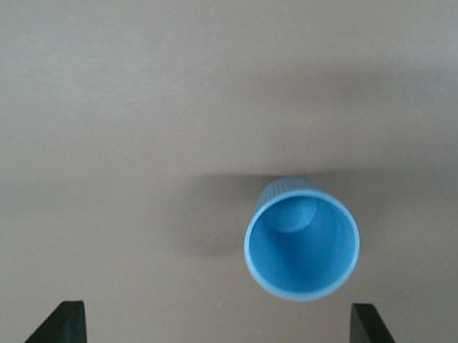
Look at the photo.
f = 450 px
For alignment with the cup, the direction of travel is right.
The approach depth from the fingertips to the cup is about 25.2 cm.
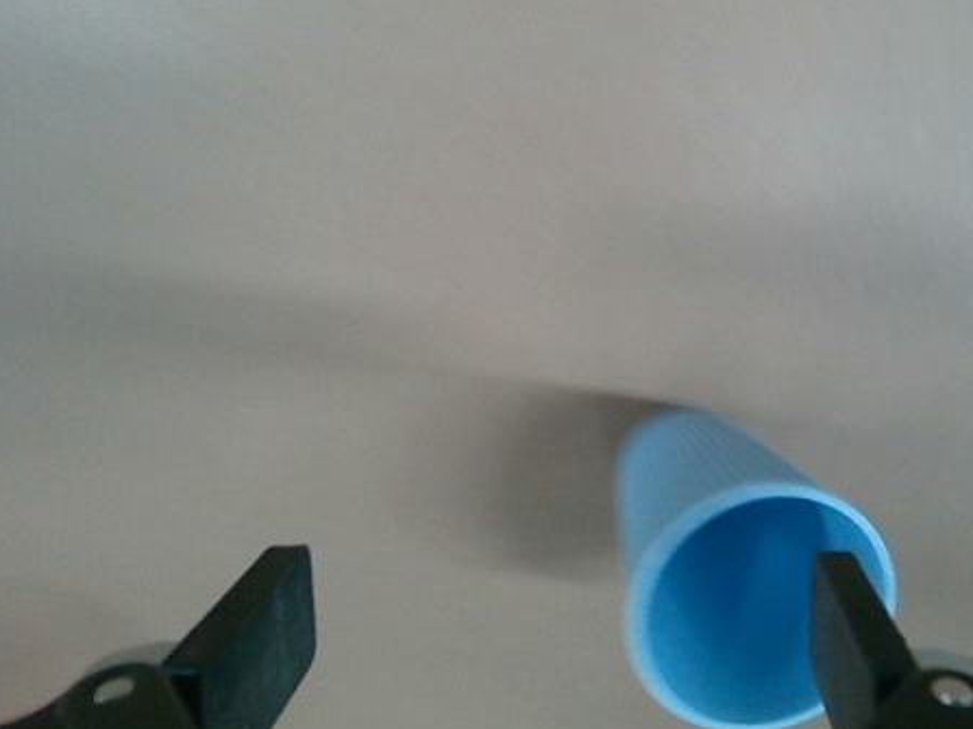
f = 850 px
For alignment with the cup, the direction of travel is right.
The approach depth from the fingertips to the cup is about 12.9 cm.
